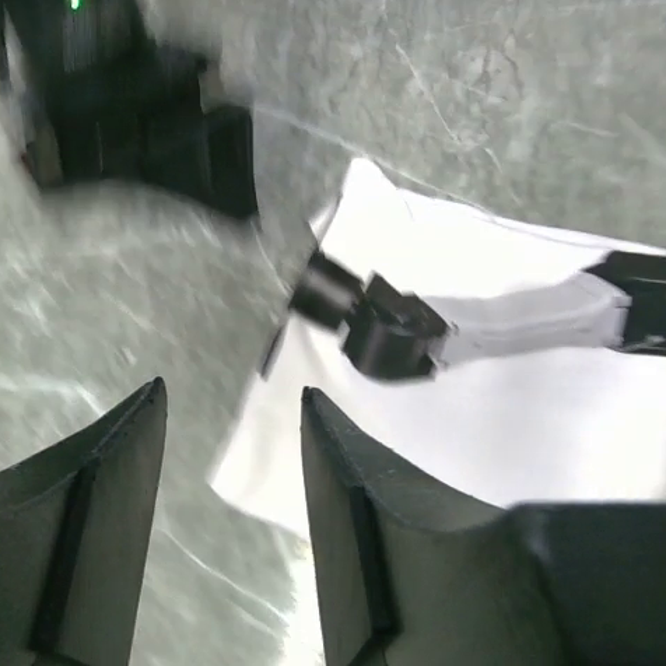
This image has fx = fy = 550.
Prompt: The white cloth at (558, 424) — how far ahead of the fingertips along the approach axis?
A. 4.6 inches B. 9.8 inches C. 2.2 inches D. 1.1 inches
Response: C.

